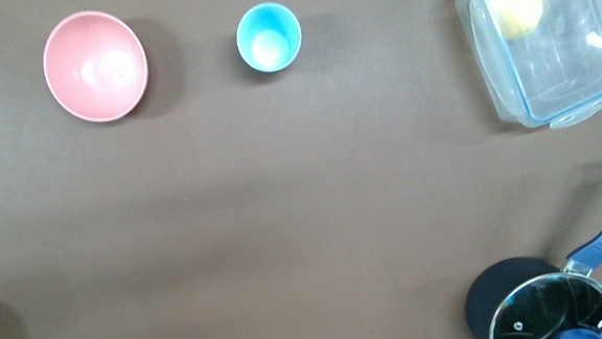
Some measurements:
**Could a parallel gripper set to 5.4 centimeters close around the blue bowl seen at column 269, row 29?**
No

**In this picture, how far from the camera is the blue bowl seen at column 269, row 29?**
Close to 53.6 centimeters.

